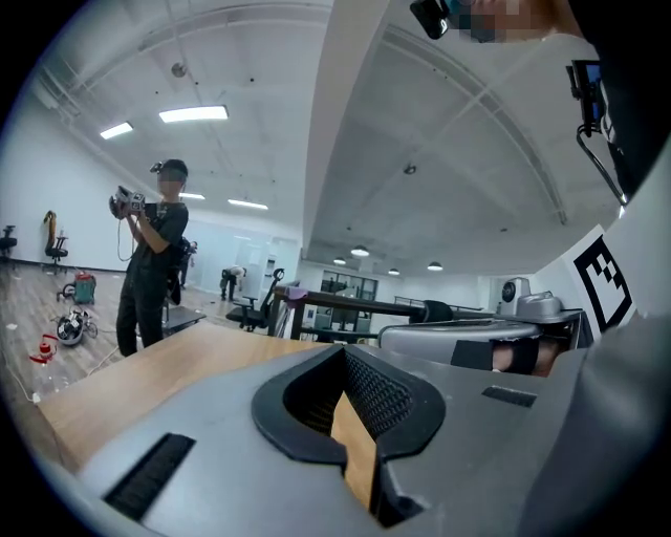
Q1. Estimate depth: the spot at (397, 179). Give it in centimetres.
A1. 277.4 cm

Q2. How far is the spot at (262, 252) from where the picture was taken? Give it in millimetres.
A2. 4876 mm

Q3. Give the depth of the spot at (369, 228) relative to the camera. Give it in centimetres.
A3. 483.1 cm

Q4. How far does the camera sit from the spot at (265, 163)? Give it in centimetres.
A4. 319.7 cm

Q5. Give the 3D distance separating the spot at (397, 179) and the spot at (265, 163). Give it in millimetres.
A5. 3046 mm

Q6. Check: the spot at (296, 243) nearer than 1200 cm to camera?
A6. yep

